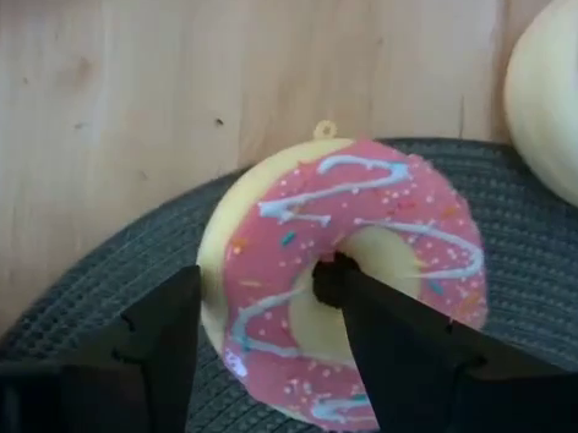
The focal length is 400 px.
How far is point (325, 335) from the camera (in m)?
0.109
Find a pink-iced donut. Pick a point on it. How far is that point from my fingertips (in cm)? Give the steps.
Where the fingertips would meet: at (277, 286), depth ≈ 11.0 cm
Pink-iced donut: at (360, 225), depth ≈ 10.6 cm
Ahead = object depth − fingertip depth = 10.6 − 11.0 = -0.4 cm
Right of the fingertips ≈ 2.2 cm
Down from the fingertips ≈ -1.7 cm
Distance = √(ahead² + right² + down²) = √((-0.4)² + 2.2² + (-1.7)²) = 2.8 cm
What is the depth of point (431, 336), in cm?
6.9
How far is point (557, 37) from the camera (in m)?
0.118
